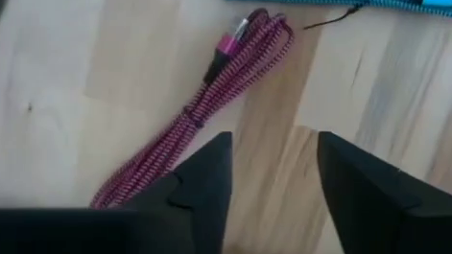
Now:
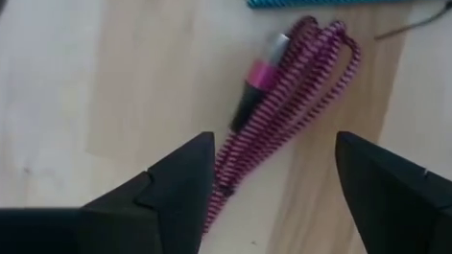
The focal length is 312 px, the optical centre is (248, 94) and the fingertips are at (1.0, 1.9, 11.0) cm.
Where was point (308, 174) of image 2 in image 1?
[255, 114]
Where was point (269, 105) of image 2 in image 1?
[232, 66]
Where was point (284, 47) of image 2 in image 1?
[245, 27]
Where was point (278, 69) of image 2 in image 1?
[239, 42]
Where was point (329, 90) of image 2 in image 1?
[273, 59]
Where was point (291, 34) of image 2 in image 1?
[250, 19]
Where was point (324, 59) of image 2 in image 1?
[271, 38]
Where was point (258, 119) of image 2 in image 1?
[224, 75]
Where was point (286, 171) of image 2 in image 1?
[240, 110]
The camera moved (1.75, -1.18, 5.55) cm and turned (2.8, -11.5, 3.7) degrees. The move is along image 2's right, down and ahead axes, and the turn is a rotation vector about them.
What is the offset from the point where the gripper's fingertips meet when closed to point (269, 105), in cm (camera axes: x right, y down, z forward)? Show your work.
Same point in image 1: (232, 66)
Lens distortion: small
Without the rotation = (232, 66) rotated by (-2.8, 11.5, -3.7) degrees = (294, 80)
Parallax in x = 294 - 269 = 25 px
Pixels from centre = 294 - 248 = 46 px
Depth = (focal length · move right - pixels from centre · move ahead) / parallax = (312 · 1.75 - 46 · 5.55) / 25 = (546 - 255.3) / 25 = 290.7 / 25 = 11.6 cm
Right of the camera = (x - centre x) · depth / focal length = (269 - 248) · 11.6 / 312 = 0.8 cm
Down from the camera = (y - centre y) · depth / focal length = (105 - 94) · 11.6 / 312 = 0.4 cm
Offset = (right, down, depth) - fingertips = (0.8, 0.4, 11.6) - (1.0, 1.9, 11.0) = (-0.2, -1.5, 0.6) cm
Would the fingertips close on that exact spot? maybe
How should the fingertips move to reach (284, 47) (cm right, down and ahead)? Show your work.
Same point in image 1: (245, 27)
Lens distortion: small
Without the rotation = (245, 27) rotated by (-2.8, 11.5, -3.7) degrees = (304, 40)
Parallax in x = 304 - 284 = 20 px
Pixels from centre = 304 - 248 = 56 px
Depth = (focal length · move right - pixels from centre · move ahead) / parallax = (312 · 1.75 - 56 · 5.55) / 20 = (546 - 310.8) / 20 = 235.2 / 20 = 11.8 cm
Right of the camera = (x - centre x) · depth / focal length = (284 - 248) · 11.8 / 312 = 1.4 cm
Down from the camera = (y - centre y) · depth / focal length = (47 - 94) · 11.8 / 312 = -1.8 cm
Offset = (right, down, depth) - fingertips = (1.4, -1.8, 11.8) - (1.0, 1.9, 11.0) = (0.4, -3.7, 0.8) cm
Would the fingertips close on that exact spot? no
